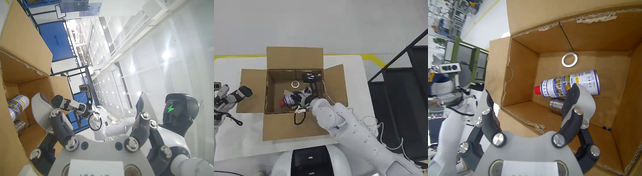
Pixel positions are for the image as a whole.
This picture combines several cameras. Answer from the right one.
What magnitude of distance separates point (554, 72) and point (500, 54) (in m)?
0.202

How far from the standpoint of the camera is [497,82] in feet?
0.867

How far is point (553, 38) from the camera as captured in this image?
8.16 inches

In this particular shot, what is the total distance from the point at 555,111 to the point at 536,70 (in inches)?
7.70

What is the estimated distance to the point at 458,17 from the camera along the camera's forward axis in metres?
3.235

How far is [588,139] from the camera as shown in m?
0.067

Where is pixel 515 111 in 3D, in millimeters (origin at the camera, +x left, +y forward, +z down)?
(52, 244, 84)

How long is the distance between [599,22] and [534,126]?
243mm

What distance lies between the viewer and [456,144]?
0.907 ft

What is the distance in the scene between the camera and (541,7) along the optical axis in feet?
0.485

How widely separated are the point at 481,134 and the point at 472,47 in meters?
1.802

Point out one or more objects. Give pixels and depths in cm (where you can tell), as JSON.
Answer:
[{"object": "ring", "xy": [569, 59]}, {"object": "metal cylinder", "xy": [557, 105], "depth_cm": 25.3}, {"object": "spray can", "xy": [570, 83], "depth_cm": 21.5}]

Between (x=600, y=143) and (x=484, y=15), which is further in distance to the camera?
(x=484, y=15)

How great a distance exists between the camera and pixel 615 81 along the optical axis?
7.86 inches

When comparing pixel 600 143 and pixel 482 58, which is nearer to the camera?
pixel 600 143

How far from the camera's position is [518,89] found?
30.1cm

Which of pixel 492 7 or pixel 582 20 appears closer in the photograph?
pixel 582 20

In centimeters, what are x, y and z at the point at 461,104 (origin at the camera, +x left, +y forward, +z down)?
(26.2, 28.3, 7.5)
